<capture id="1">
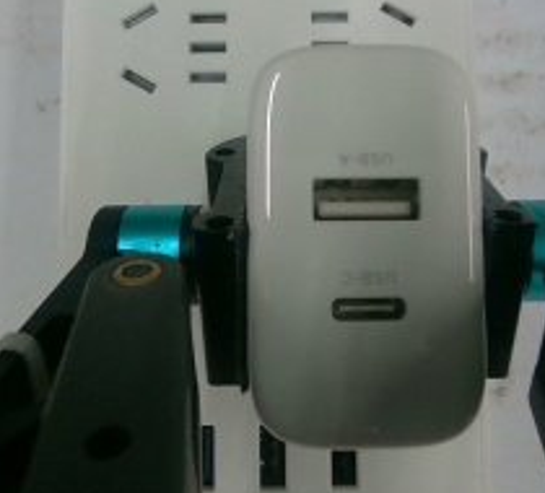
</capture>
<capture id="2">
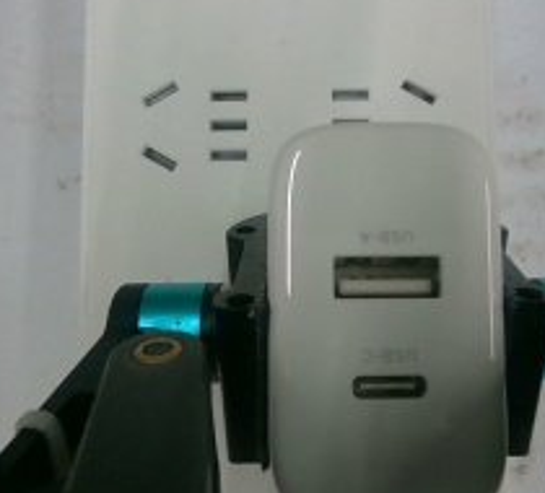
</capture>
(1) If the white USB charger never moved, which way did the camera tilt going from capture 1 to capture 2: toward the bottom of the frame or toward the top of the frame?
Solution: toward the top of the frame
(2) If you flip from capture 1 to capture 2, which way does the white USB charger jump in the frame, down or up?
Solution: down
